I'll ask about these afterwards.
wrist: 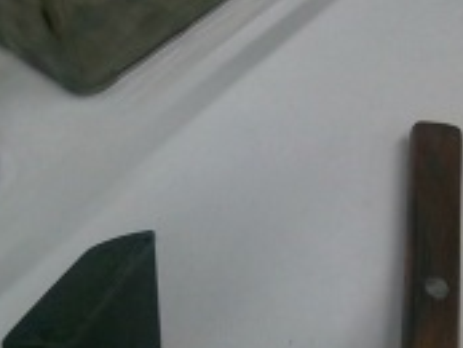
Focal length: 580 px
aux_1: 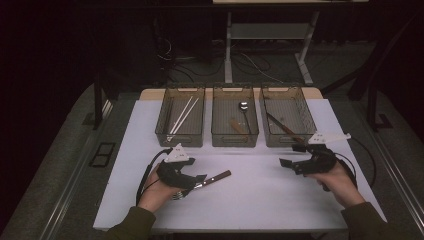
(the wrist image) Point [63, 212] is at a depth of 0.171 m.
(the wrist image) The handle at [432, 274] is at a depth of 0.147 m.
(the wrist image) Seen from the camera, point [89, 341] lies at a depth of 0.069 m.
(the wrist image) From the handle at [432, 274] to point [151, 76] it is 0.116 m.
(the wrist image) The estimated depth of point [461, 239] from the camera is 0.165 m.
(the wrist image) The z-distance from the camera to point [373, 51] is 0.217 m.
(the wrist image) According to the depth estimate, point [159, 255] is 0.162 m from the camera.
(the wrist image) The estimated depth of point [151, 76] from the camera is 0.207 m.
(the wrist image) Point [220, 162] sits 0.183 m from the camera.
